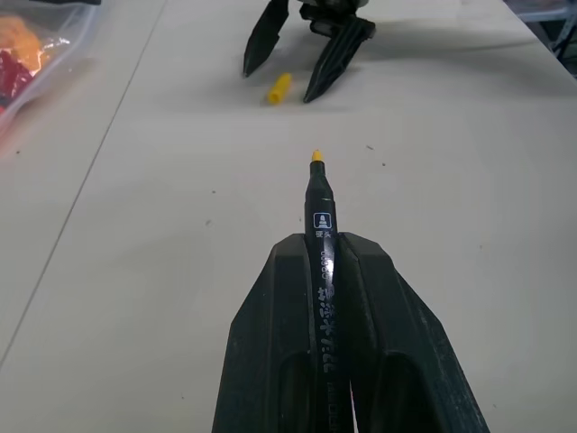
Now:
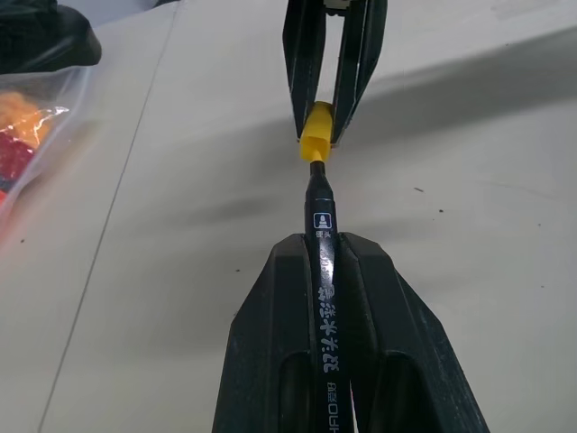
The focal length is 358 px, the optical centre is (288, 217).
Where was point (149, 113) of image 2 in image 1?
[147, 58]
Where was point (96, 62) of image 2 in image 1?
[100, 3]
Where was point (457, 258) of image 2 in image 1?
[389, 197]
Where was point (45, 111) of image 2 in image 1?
[47, 40]
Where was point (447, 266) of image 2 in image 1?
[380, 202]
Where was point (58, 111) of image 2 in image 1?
[60, 41]
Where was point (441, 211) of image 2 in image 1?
[384, 163]
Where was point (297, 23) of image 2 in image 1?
moved
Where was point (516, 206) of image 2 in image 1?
[441, 166]
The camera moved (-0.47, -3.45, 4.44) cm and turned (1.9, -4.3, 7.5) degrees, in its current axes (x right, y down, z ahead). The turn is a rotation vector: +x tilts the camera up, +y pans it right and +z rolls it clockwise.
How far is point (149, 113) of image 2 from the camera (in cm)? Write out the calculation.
Match in image 1: (147, 58)
Lens distortion: small
Corrected for the turn = (147, 58) rotated by (-1.9, 4.3, -7.5) degrees = (161, 93)
Shift in y = 93 - 113 = -20 px
Pixels from centre = 93 - 217 = -124 px
Depth = (focal length * move down - pixels from centre * move ahead) / shift = (358 * (-3.45) - (-124) * 4.44) / (-20) = (-1235.1 - (-550.56)) / (-20) = -684.54 / (-20) = 34.2 cm
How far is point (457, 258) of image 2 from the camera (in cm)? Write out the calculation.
Match in image 1: (389, 197)
Lens distortion: small
Corrected for the turn = (389, 197) rotated by (-1.9, 4.3, -7.5) degrees = (416, 193)
Shift in y = 193 - 258 = -65 px
Pixels from centre = 193 - 217 = -24 px
Depth = (focal length * move down - pixels from centre * move ahead) / shift = (358 * (-3.45) - (-24) * 4.44) / (-65) = (-1235.1 - (-106.56)) / (-65) = -1128.54 / (-65) = 17.4 cm
